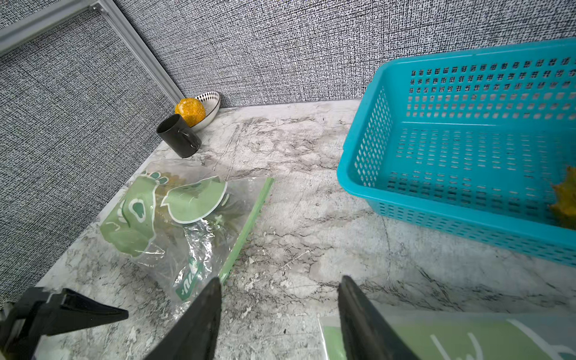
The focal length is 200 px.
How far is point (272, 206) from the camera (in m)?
0.402
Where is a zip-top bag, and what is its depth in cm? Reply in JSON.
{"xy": [186, 202], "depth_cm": 33.3}
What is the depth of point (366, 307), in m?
0.077
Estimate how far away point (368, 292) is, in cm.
26.1
